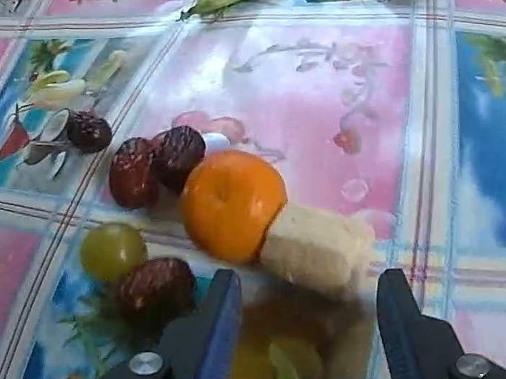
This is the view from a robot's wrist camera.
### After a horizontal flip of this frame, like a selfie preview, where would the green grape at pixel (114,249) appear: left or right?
Right

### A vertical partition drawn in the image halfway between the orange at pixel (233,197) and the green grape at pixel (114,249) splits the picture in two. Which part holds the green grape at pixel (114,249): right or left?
Left

